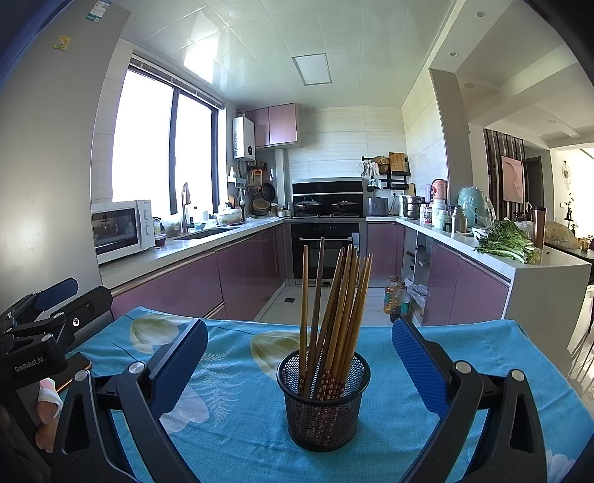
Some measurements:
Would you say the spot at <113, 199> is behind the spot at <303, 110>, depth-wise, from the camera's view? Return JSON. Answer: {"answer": false}
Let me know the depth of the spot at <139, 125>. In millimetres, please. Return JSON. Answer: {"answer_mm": 1170}
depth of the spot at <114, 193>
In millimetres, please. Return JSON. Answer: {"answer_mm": 1071}
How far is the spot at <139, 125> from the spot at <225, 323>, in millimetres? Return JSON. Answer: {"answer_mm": 1677}
